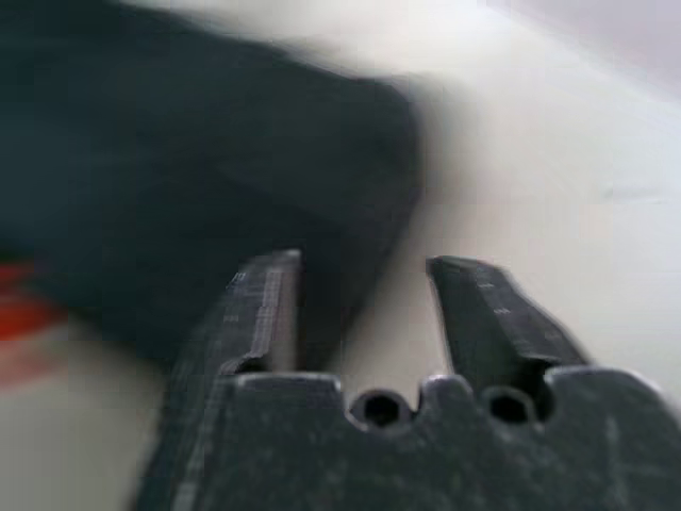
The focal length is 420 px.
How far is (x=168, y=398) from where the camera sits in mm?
62

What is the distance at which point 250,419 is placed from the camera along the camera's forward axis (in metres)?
0.055

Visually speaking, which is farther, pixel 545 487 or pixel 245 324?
pixel 245 324

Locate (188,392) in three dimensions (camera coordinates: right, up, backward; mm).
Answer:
(-21, -20, -62)

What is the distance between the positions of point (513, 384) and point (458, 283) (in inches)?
1.10

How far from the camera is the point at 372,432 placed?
5.4 centimetres

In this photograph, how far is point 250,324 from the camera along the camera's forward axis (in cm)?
6.9

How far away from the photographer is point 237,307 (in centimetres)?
7.4

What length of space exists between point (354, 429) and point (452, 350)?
0.047 m

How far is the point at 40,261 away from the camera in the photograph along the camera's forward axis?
15.2 cm

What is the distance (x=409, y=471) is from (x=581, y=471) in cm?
2.0

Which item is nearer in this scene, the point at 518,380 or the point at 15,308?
the point at 518,380

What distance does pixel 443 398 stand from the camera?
0.058 metres

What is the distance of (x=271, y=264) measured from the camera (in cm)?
8.9

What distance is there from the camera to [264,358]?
0.210 feet

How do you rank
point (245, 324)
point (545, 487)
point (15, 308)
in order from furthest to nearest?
point (15, 308) → point (245, 324) → point (545, 487)

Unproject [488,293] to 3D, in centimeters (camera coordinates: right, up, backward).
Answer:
(2.9, -0.7, -7.8)

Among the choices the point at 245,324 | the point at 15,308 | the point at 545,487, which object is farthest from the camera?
the point at 15,308

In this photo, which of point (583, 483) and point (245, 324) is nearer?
point (583, 483)

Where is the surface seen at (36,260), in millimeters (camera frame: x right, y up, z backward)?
(-109, -2, -153)

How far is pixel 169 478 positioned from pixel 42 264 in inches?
5.21

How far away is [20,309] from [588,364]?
177mm
